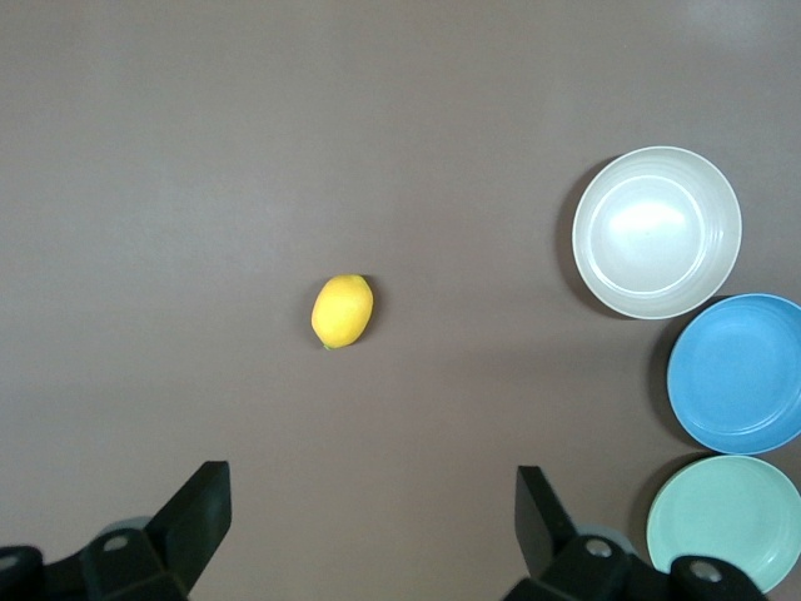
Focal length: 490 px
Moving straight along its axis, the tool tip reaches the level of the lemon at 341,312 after 36.8cm.
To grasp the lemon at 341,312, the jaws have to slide left.
